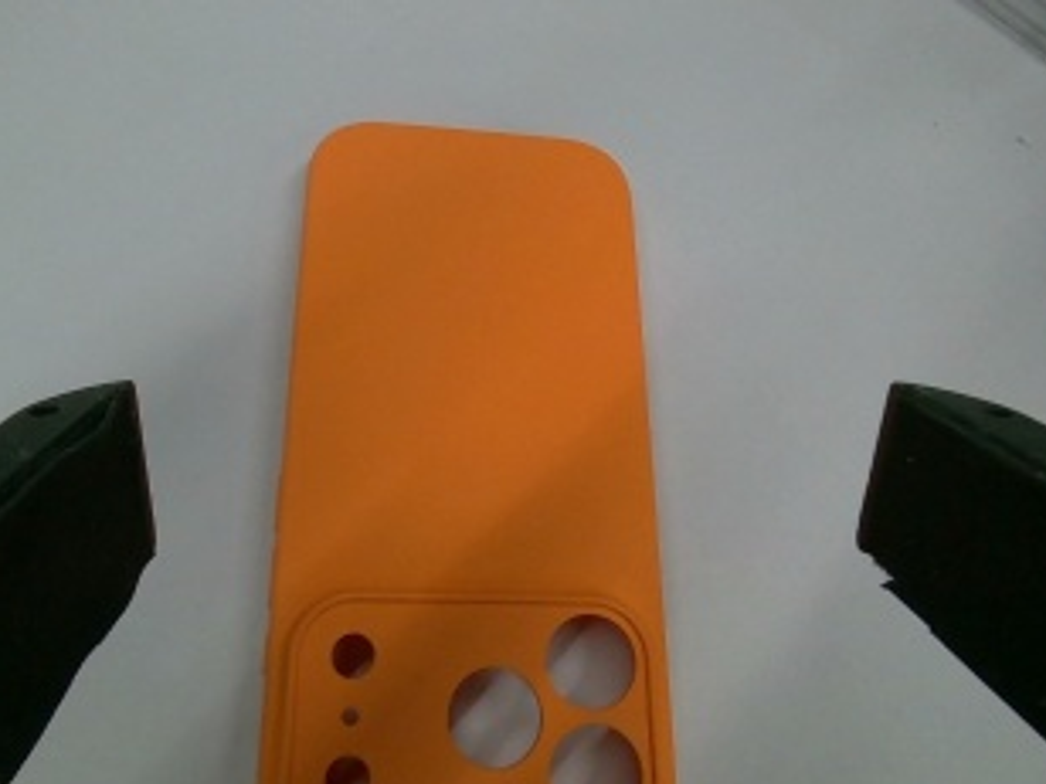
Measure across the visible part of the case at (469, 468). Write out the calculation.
Physical size: about 7.4 cm
Edge pixels: (283, 468), (650, 468)
Size in pixels = 650 - 283 = 367 px
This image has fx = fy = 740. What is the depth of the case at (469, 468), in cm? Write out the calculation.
Distance from the camera = focal length * physical size / size in pixels = 740 * 7.4 / 367 = 14.9 cm
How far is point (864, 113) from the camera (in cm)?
20.6
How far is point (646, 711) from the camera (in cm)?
13.6
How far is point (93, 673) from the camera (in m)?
0.139
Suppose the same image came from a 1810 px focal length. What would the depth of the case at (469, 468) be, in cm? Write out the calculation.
Distance from the camera = focal length * physical size / size in pixels = 1810 * 7.4 / 367 = 36.5 cm
